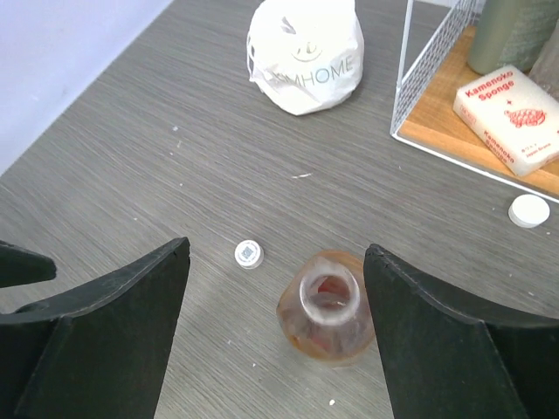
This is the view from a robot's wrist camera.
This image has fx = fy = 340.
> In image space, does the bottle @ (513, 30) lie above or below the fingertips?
above
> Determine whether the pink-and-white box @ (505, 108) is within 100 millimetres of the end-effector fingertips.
no
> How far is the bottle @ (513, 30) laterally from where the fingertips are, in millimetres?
right by 233
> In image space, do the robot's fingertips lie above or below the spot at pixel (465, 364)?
above
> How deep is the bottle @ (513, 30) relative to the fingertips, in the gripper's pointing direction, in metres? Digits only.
0.272
